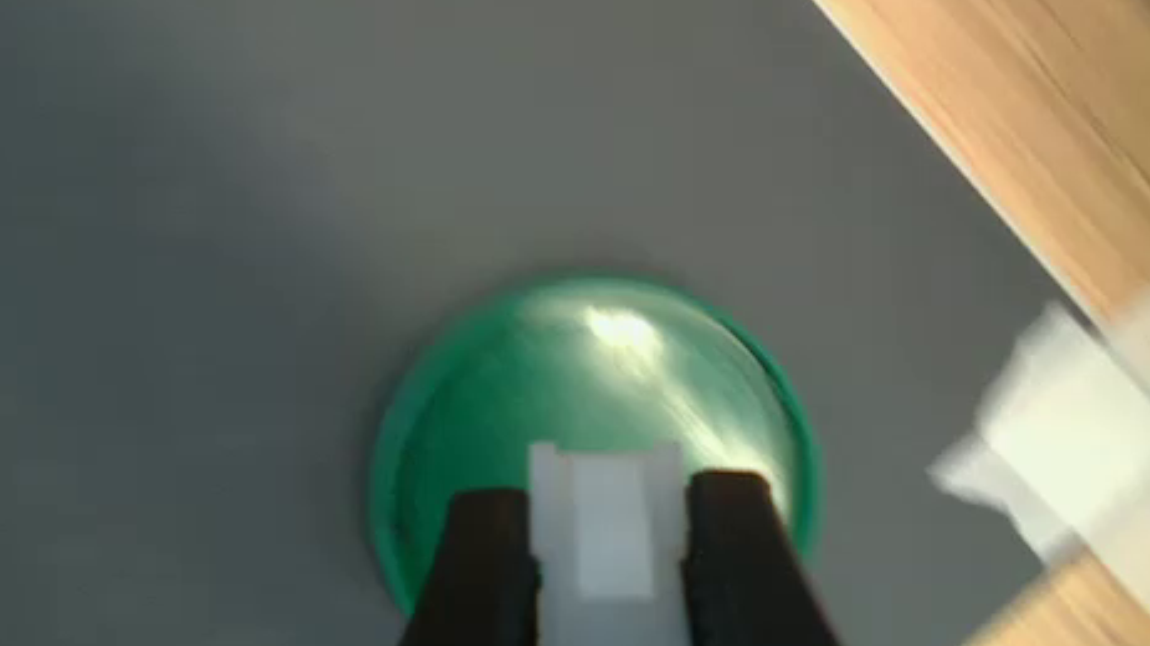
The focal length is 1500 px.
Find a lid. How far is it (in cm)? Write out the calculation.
Pixel: (488, 421)
Edges: (374, 467), (791, 388)
Size in pixels = √((791 − 374)² + (467 − 388)²) = 424 px
Real size ≈ 8.4 cm
Depth = focal length × real size / size in pixels = 1500 × 8.4 / 424 = 29.7 cm
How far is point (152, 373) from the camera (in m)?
0.287
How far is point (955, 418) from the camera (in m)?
0.311
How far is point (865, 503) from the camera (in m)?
0.310
